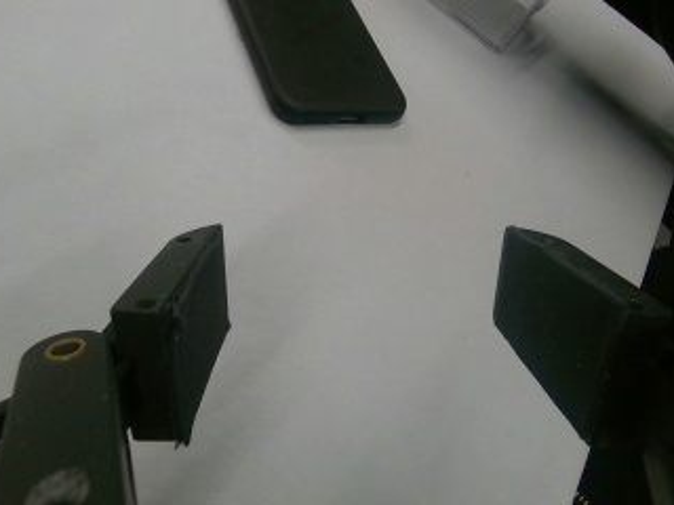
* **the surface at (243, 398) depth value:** 0.150 meters
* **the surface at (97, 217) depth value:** 0.159 meters
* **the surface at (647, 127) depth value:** 0.367 meters
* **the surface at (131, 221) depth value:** 0.163 meters
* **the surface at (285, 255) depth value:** 0.182 meters
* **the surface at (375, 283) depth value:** 0.194 meters
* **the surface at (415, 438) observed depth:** 0.168 meters
